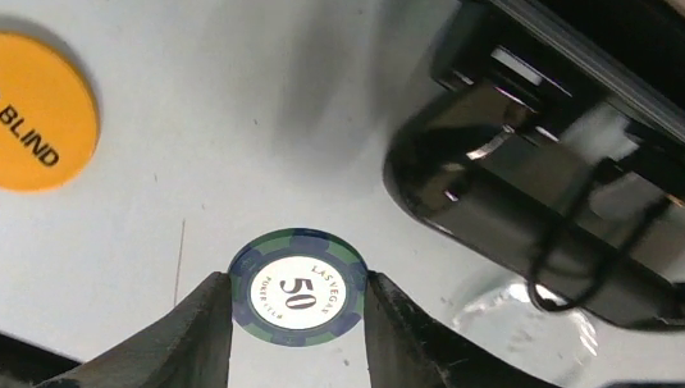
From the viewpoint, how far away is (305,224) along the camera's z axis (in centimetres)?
18.4

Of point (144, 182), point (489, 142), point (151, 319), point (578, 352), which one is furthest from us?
point (578, 352)

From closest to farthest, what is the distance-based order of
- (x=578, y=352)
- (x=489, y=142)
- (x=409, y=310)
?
(x=409, y=310)
(x=489, y=142)
(x=578, y=352)

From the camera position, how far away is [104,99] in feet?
0.52

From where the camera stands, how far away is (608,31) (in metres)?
0.12

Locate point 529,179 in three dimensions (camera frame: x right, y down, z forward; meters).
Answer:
(0.061, -0.004, 0.187)

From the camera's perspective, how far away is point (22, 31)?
0.15 m

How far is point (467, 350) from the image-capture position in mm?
94

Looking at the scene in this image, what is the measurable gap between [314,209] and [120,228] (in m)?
0.06

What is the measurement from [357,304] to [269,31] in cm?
8.0

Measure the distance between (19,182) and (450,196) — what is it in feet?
0.42

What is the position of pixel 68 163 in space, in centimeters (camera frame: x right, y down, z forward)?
(-8.3, -0.9, 16.1)

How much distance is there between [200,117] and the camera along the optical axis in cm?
16.4

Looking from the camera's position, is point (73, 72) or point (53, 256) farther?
point (53, 256)

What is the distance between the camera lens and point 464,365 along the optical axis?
0.280 ft

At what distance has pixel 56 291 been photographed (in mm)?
182

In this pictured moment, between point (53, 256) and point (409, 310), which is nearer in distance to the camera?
point (409, 310)

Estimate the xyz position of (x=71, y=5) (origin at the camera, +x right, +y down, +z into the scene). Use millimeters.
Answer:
(-74, -51, 146)

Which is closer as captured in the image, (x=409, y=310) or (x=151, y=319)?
(x=409, y=310)

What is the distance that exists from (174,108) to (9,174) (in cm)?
5.5

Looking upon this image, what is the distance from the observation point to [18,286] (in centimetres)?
17.9

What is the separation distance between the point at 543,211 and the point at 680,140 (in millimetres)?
45
